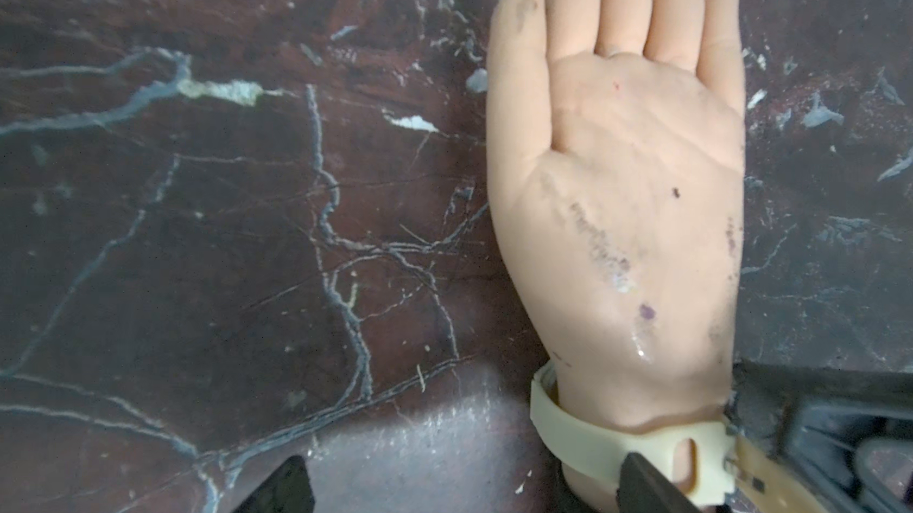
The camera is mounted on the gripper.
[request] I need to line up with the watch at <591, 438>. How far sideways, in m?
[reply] 0.036 m to the right
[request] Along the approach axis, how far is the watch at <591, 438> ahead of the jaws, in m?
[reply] Approximately 0.008 m
